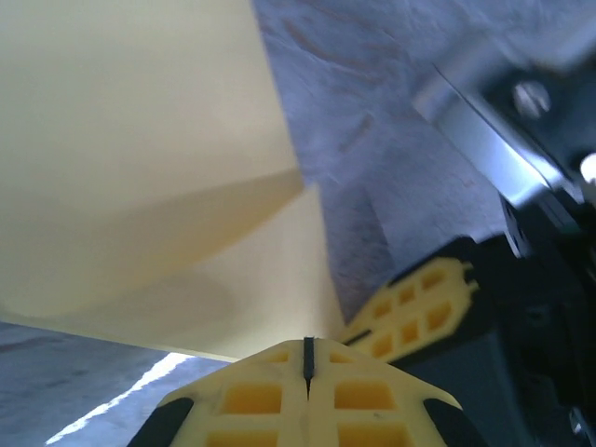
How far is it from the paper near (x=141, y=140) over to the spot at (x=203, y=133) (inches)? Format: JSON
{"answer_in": 0.7}
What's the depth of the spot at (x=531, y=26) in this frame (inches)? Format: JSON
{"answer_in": 9.5}
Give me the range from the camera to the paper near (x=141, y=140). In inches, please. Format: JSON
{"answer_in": 4.0}
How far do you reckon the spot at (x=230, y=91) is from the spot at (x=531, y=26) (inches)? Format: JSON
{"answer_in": 9.2}
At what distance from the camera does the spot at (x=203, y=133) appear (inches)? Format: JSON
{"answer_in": 4.4}
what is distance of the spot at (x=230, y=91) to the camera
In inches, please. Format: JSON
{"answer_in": 4.6}
